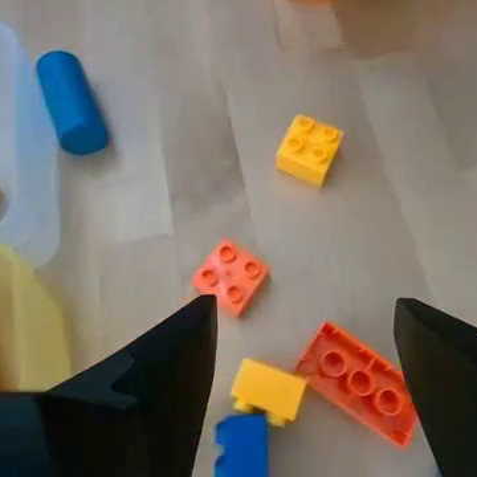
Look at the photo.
Splitting the image with a vertical line between the long orange block @ (359, 384) and the small yellow block @ (269, 388), is the long orange block @ (359, 384) in the right or left part?
(A) right
(B) left
Answer: A
In a NumPy image array indexed as img[row, col] with row 0 at the top, is the row index of the long orange block @ (359, 384) larger than that of the blue cylinder @ (70, 102)?
(A) no
(B) yes
Answer: B
If this image loads line by line from the bottom up, which of the blue cylinder @ (70, 102) or the long orange block @ (359, 384) appears on screen first?
(A) the blue cylinder
(B) the long orange block
Answer: B
In a horizontally flipped copy of this photo, is the blue cylinder @ (70, 102) to the left or right of the long orange block @ (359, 384)?
(A) left
(B) right
Answer: B
If the camera swivels sideways, in which direction, right or left, is the blue cylinder @ (70, 102) lost before it is ever centred?
(A) left
(B) right
Answer: B
